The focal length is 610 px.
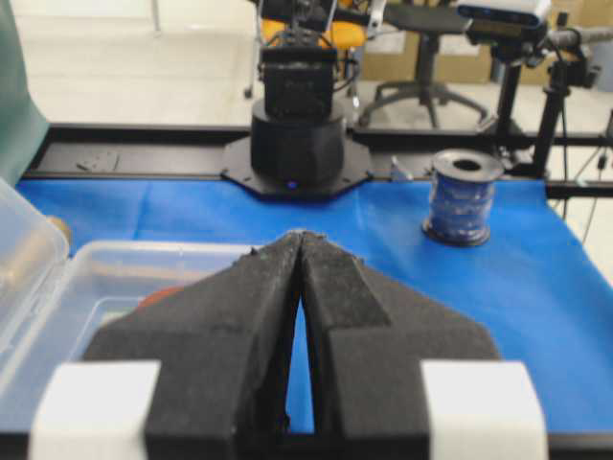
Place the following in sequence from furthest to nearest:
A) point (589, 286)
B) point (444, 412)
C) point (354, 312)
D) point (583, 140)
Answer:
point (583, 140), point (589, 286), point (354, 312), point (444, 412)

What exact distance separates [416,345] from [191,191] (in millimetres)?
661

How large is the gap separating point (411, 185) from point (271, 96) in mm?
205

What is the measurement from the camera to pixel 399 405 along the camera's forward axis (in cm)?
7.4

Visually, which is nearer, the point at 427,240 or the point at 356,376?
the point at 356,376

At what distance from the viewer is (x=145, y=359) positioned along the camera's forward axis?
3.33 inches

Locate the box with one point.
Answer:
[115,269]

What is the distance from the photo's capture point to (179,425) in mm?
72

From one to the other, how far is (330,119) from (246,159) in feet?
0.424

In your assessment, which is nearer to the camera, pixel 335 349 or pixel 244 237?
pixel 335 349

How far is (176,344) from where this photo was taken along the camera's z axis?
0.088 metres

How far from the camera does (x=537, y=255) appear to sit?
0.630 m

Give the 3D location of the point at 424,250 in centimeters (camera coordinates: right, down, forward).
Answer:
(13.4, 2.5, 63.3)

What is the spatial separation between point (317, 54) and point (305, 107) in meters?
0.062

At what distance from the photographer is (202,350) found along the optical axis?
0.086 meters

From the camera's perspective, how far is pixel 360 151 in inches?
31.39

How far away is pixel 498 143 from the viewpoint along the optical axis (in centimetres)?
82.6

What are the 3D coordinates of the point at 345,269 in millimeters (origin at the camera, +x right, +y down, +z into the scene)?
(10, 9, 124)
